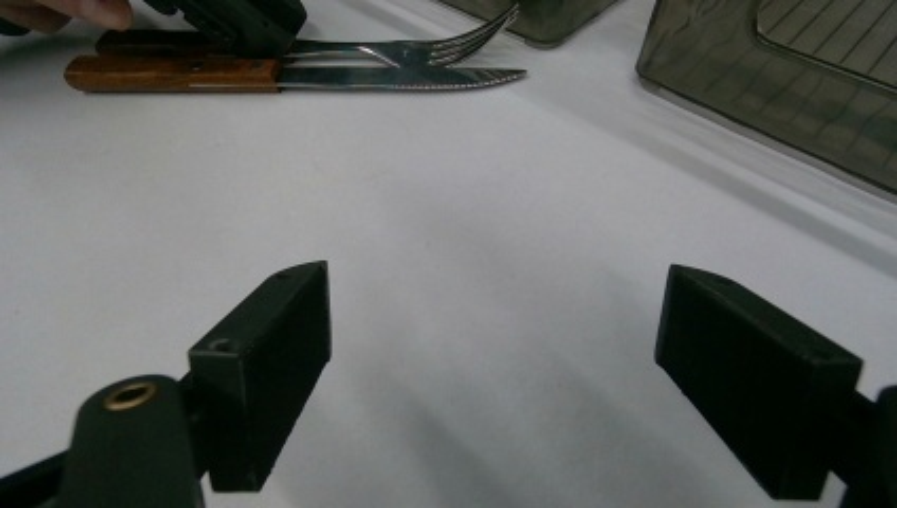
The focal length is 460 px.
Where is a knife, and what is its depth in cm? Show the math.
Position in the image: (106, 73)
Edges: (66, 74), (525, 74)
Apparent span = 525 - 66 = 459 px
Real span ≈ 20.3 cm
Distance from the camera = focal length · real span / apparent span = 460 · 20.3 / 459 = 20.3 cm
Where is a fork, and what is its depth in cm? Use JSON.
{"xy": [443, 51], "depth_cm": 20.5}
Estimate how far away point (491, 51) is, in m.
0.209
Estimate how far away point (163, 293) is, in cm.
14.6
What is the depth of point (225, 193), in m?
0.170
